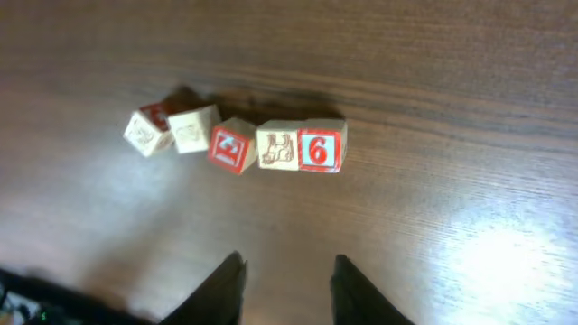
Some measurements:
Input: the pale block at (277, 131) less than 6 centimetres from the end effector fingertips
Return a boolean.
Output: false
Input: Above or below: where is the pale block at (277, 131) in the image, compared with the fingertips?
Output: above
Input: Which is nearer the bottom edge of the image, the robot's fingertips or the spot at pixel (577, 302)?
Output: the spot at pixel (577, 302)
